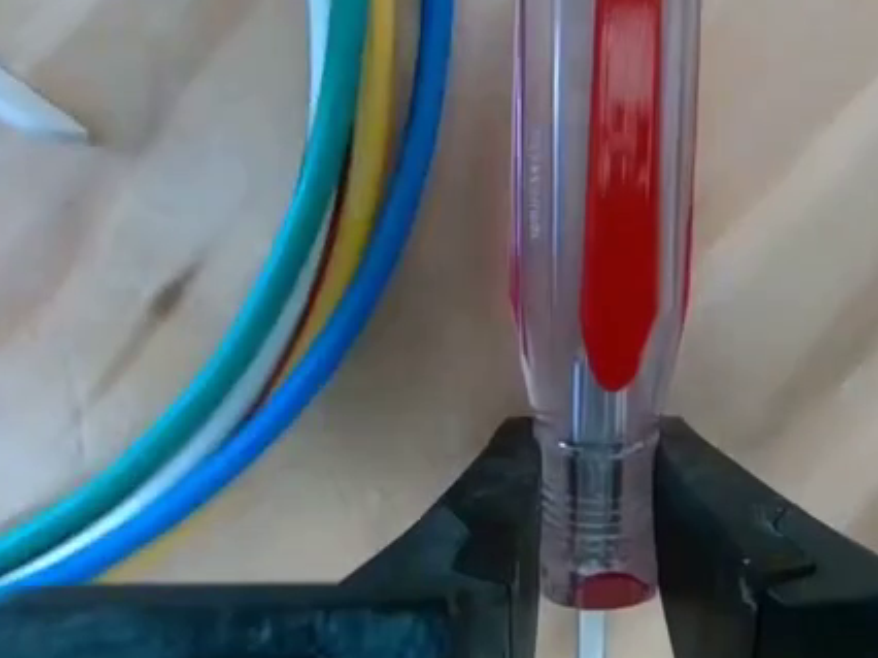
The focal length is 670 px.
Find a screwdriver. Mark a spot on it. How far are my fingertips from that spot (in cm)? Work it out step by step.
Where the fingertips would meet: at (602, 452), depth ≈ 11.0 cm
Screwdriver: at (606, 44), depth ≈ 7.4 cm
Forward = object depth − fingertip depth = 7.4 − 11.0 = -3.6 cm
Right of the fingertips ≈ -0.3 cm
Down from the fingertips ≈ -5.2 cm
Straight-line distance = √(forward² + right² + down²) = √((-3.6)² + (-0.3)² + (-5.2)²) = 6.3 cm
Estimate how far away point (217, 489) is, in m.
0.098
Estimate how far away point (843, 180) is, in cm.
11.1
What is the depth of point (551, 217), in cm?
8.0
